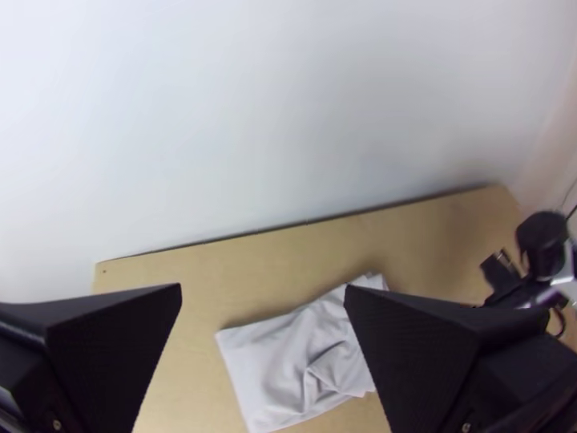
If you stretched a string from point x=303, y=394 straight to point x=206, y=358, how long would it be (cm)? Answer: Best guess: 17.4cm.
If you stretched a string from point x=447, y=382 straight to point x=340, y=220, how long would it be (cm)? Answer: Best guess: 56.3cm.
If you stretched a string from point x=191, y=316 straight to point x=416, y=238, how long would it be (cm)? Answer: Best guess: 49.7cm.
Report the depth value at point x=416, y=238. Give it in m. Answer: It's roughly 0.582m from the lens.
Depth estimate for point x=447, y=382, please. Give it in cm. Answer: Maybe 4.8cm.
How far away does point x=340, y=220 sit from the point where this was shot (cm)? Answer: The camera is 60.5cm from point x=340, y=220.
